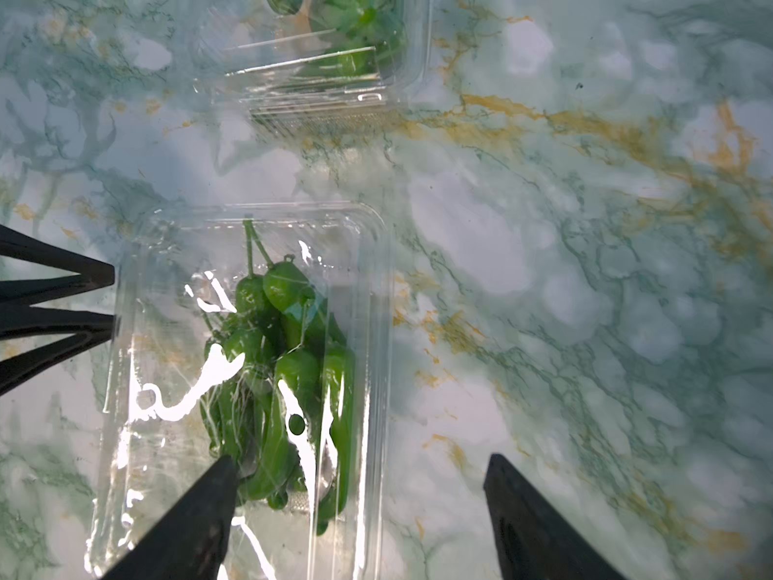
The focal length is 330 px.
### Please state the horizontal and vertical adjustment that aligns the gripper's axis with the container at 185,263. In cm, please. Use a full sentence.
To center the container at 185,263 on the tool axis, the gripper moves 11.7 centimeters left and 0.0 centimeters up.

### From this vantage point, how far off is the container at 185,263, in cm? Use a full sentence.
In camera coordinates, the container at 185,263 has a depth of 22.7 centimeters.

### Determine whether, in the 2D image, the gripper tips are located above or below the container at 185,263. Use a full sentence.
In the 2D image, the gripper tips are below the container at 185,263.

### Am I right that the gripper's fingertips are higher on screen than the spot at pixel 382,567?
Yes.

